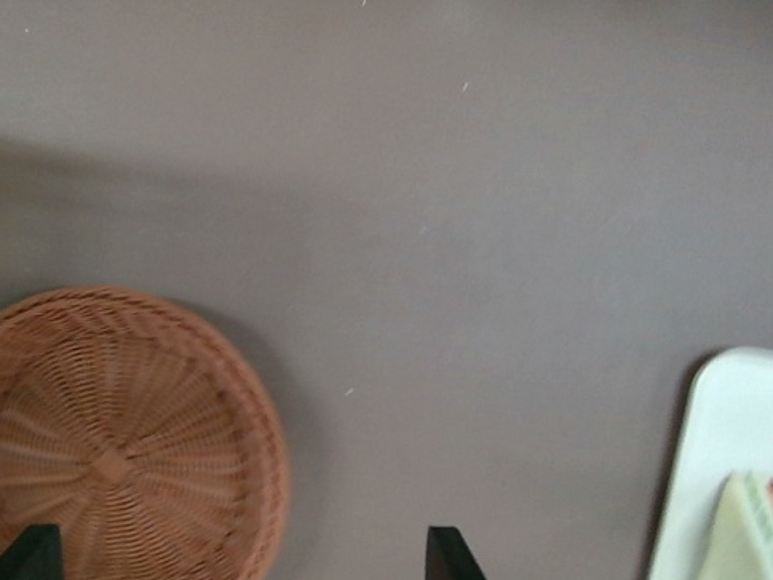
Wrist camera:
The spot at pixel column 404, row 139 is 0.0 cm above the table.
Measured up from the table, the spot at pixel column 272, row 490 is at 5.5 cm.
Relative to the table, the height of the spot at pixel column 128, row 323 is 3.3 cm.
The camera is 50.2 cm above the table.
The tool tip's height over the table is 34.5 cm.
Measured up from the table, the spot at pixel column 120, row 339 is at 1.8 cm.
